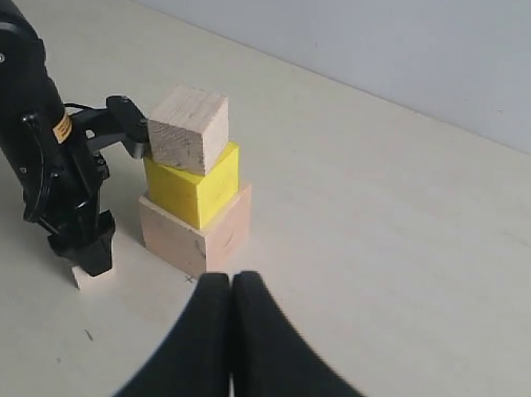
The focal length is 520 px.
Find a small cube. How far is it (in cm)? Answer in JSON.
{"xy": [189, 123], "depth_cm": 39.8}
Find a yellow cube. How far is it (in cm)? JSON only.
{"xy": [195, 197], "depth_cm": 43.4}
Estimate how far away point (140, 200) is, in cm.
49.1
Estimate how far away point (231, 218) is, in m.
0.496
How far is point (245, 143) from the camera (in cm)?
66.3
